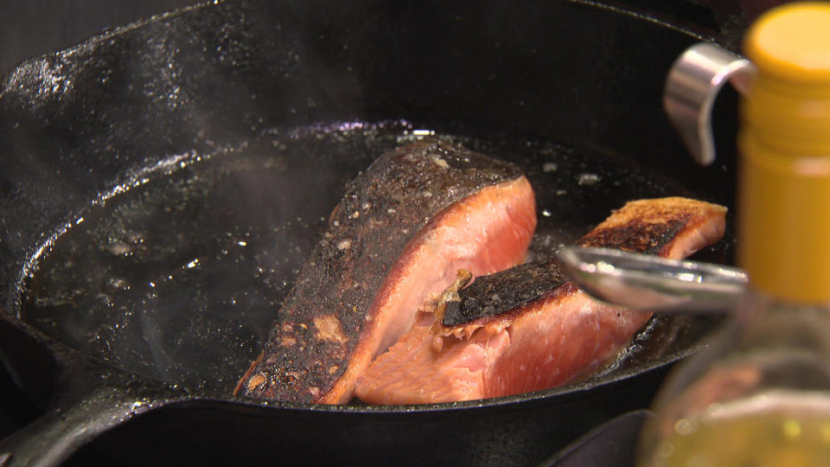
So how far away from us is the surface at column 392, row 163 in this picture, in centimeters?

Maybe 56.0 centimeters.

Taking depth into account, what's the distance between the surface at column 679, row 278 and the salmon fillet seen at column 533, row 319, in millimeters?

My estimate is 213 millimeters.

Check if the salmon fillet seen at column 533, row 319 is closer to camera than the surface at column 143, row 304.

yes

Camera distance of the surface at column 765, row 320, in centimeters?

Somewhere near 25.5 centimeters.

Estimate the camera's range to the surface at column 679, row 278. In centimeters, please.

It's about 26.6 centimeters away.

